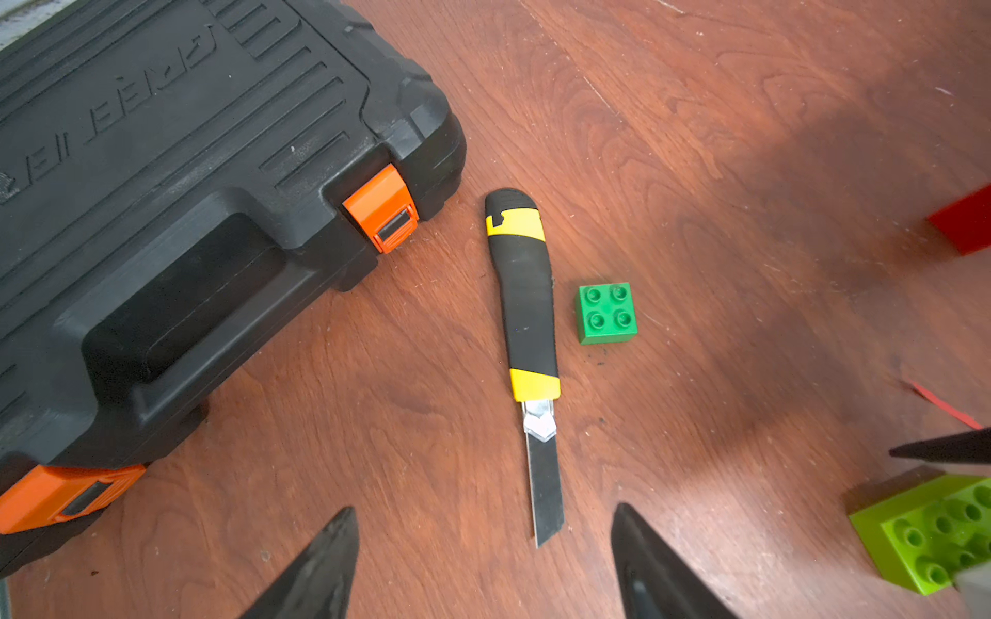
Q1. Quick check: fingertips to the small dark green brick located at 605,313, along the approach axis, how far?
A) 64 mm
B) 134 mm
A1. B)

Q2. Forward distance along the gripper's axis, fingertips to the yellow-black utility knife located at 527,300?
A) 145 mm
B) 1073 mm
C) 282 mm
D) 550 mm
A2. A)

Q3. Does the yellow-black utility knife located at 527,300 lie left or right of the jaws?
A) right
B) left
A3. A)

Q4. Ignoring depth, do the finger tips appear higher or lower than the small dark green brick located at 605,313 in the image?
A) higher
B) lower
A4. B)

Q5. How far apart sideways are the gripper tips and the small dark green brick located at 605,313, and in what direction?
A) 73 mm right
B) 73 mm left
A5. A)

